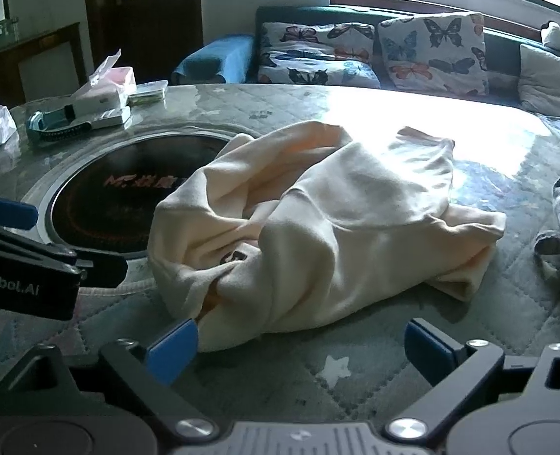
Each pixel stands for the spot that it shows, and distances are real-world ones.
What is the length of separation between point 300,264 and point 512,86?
2237 millimetres

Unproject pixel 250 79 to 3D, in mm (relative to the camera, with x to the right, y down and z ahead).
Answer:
(-153, -735, 1695)

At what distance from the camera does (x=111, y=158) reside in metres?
0.422

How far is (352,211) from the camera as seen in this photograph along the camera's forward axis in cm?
25.3

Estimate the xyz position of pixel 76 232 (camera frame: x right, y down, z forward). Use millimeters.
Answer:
(-194, 4, 306)

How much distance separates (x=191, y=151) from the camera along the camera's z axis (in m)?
0.421

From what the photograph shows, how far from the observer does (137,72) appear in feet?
7.762

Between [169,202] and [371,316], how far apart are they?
0.152 meters

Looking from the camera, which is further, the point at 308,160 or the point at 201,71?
the point at 201,71

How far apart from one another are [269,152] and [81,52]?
8.634ft

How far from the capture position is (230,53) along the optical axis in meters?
1.462

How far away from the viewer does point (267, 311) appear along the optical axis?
7.62 inches

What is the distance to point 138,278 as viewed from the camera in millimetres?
255

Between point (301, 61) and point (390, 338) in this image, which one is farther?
point (301, 61)

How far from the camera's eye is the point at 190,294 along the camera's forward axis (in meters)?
0.192

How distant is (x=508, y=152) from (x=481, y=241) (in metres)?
0.276

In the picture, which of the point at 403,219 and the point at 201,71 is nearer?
the point at 403,219
